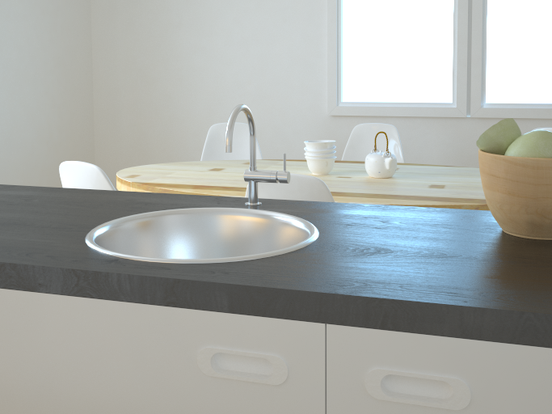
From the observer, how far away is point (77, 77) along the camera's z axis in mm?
5264

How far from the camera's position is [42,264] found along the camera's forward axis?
1.08m

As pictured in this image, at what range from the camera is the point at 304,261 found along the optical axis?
1.08 meters

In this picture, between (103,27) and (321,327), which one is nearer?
(321,327)

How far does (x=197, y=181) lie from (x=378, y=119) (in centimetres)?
201

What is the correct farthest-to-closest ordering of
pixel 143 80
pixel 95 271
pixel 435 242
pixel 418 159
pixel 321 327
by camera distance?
pixel 143 80 > pixel 418 159 > pixel 435 242 > pixel 95 271 > pixel 321 327

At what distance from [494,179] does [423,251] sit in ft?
0.61

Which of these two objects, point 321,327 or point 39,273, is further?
point 39,273

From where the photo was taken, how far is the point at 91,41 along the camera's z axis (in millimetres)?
5410

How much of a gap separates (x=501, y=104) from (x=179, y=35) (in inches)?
91.7

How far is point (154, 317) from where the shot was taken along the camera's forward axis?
3.36 feet

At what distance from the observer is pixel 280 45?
4969 millimetres

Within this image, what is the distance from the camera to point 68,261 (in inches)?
42.8

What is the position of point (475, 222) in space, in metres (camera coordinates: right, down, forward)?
(0.37, 0.03, 1.34)

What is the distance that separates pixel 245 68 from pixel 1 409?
4159 millimetres

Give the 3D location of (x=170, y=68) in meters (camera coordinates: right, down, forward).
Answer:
(-0.79, -1.03, 5.26)

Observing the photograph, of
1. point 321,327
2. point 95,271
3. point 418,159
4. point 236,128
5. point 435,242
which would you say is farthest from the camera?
point 418,159

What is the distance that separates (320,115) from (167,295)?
13.3 feet

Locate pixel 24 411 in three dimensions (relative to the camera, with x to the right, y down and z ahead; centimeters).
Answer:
(-38, 31, 112)

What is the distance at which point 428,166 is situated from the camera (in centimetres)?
363

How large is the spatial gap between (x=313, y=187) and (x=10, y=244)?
1.21 m

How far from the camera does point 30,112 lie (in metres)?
4.77

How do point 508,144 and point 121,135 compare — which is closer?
point 508,144
